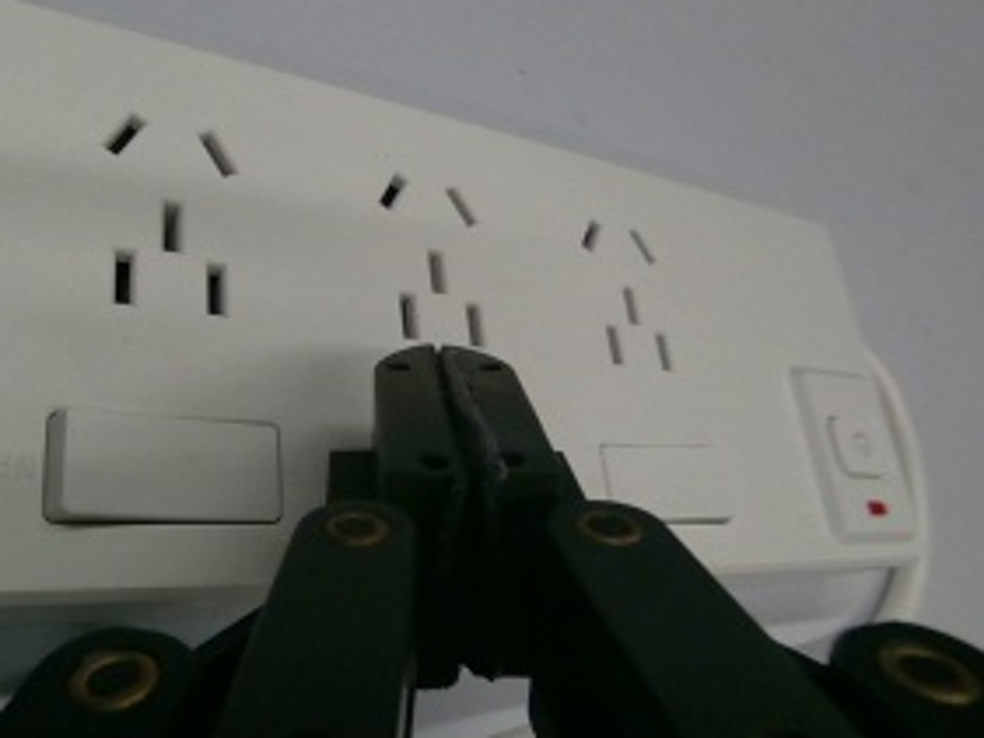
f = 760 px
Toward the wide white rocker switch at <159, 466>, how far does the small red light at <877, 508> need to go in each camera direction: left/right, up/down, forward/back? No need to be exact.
left 13 centimetres, then up 1 centimetre, then back 6 centimetres
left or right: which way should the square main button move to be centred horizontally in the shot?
left
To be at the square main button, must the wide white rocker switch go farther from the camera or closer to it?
farther
